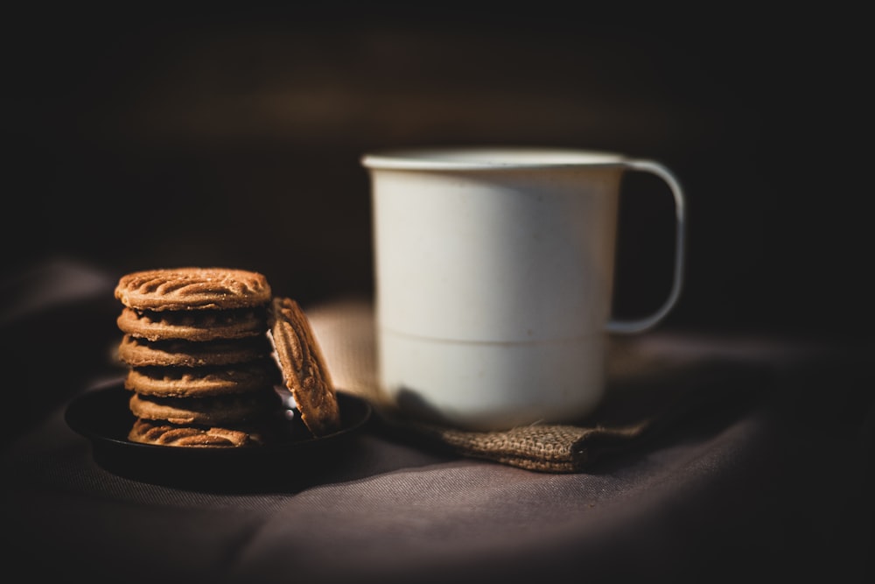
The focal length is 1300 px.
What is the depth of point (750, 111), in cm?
60.6
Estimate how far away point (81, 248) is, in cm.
60.8
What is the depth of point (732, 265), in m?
0.633
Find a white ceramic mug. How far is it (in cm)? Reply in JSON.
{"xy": [500, 281], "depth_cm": 46.4}
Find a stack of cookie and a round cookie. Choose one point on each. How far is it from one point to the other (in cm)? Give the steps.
Stack of cookie: at (199, 357), depth ≈ 42.6 cm
Round cookie: at (192, 290), depth ≈ 42.2 cm
Gap across the image ≈ 2.2 cm
Depth gap = 42.6 − 42.2 = 0.4 cm
Straight-line distance = √(gap across the image² + depth gap²) = √(2.2² + 0.4²) = 2.2 cm
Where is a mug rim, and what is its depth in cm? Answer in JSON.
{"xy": [487, 157], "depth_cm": 52.1}
